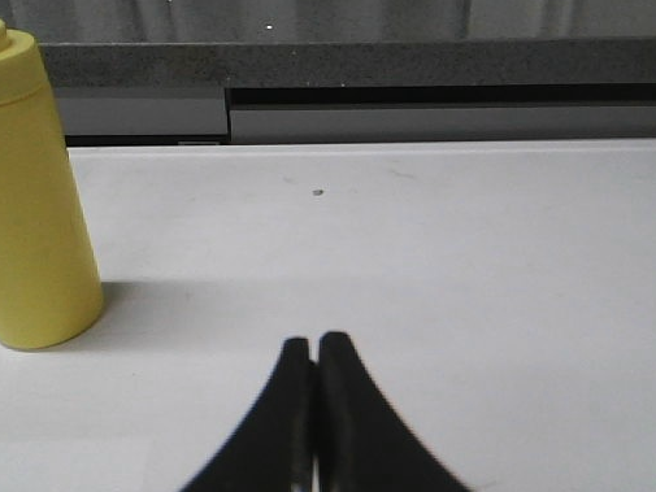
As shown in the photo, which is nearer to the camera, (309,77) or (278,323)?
(278,323)

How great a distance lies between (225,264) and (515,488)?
0.738 ft

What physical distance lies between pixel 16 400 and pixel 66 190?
10.8 centimetres

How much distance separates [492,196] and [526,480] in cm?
25.5

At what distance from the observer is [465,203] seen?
0.489m

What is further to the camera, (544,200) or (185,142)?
(185,142)

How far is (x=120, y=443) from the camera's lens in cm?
30.4

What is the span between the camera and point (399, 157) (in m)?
0.557

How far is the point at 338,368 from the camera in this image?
0.099m

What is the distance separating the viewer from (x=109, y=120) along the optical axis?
1.884 ft

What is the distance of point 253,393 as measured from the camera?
0.329 meters

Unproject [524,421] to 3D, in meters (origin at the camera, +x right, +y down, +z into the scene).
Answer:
(0.093, 0.083, 0.313)

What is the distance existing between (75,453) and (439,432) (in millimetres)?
168

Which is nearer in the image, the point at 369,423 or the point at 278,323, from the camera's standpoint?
the point at 369,423

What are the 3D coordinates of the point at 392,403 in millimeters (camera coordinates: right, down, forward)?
(32, 77, 323)

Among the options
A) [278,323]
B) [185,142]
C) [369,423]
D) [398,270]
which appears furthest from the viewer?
[185,142]

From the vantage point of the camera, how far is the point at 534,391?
32.9cm

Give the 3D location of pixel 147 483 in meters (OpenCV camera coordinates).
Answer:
(-0.079, 0.103, 0.286)

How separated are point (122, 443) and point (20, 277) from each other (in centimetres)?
10.0

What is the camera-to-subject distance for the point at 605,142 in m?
0.575

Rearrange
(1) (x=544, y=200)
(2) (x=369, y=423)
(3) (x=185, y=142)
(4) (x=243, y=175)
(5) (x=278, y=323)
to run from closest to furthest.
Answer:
(2) (x=369, y=423) → (5) (x=278, y=323) → (1) (x=544, y=200) → (4) (x=243, y=175) → (3) (x=185, y=142)

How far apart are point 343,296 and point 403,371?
0.234 feet

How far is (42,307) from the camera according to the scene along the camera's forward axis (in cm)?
34.1
